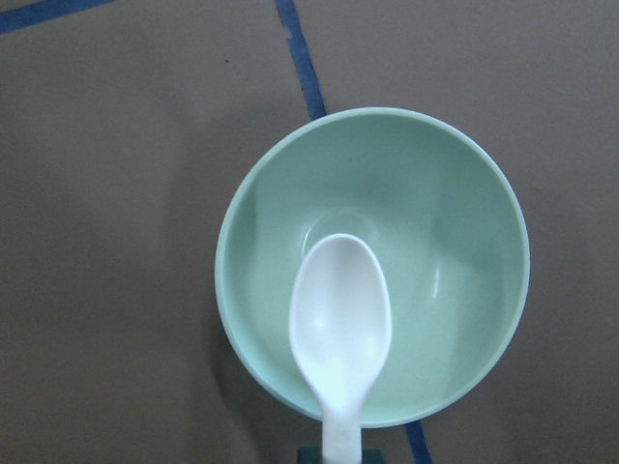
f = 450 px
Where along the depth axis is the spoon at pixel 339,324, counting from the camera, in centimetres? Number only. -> 15.2
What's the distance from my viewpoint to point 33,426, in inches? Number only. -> 9.1
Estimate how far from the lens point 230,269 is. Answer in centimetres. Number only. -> 19.2
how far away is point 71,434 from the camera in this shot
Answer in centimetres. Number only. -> 23.3
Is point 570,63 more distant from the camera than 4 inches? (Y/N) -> Y
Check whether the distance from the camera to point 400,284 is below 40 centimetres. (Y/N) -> Y
